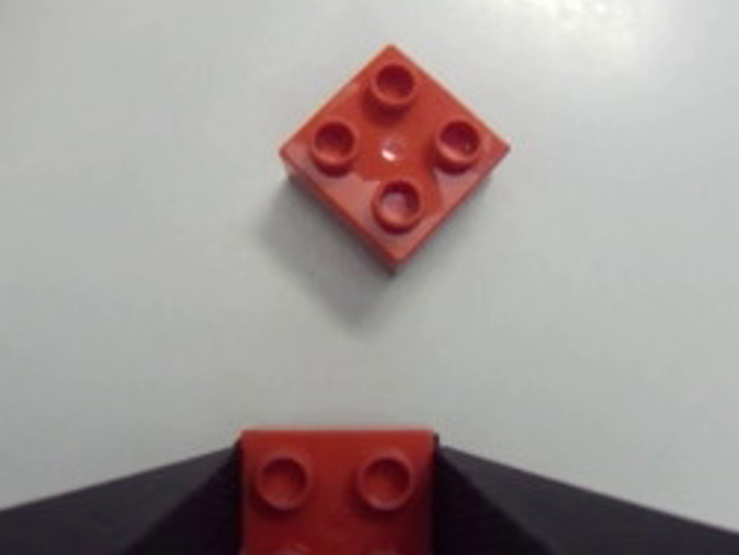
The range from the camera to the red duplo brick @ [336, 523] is 102 millimetres.
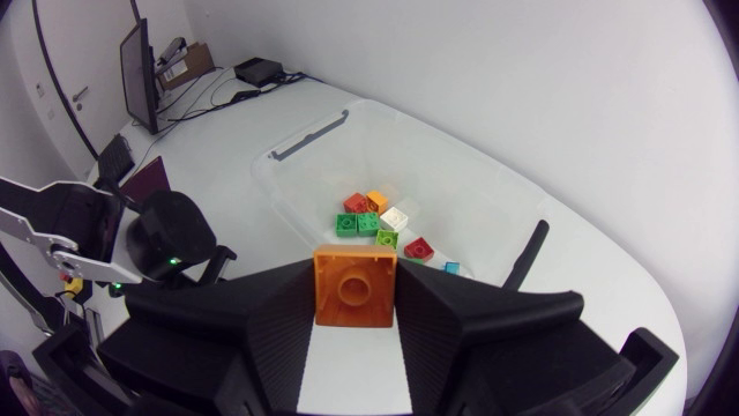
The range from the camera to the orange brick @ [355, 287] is 91 millimetres.
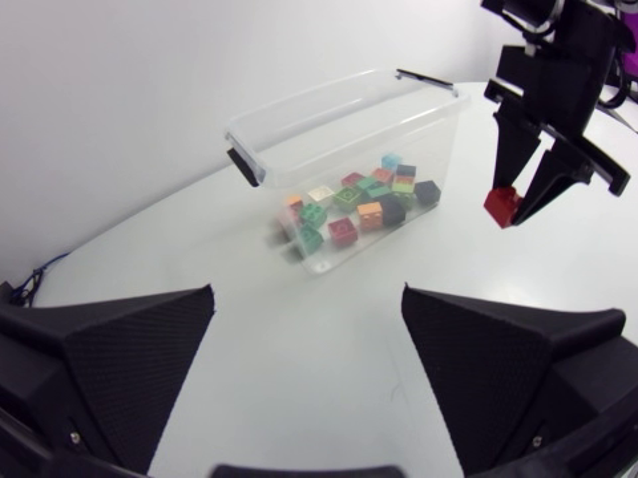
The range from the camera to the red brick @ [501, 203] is 228 millimetres.
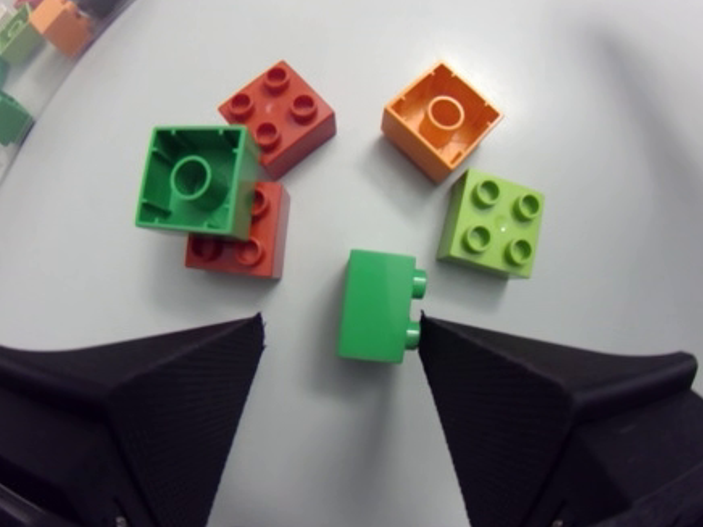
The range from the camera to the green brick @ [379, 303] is 104 millimetres.
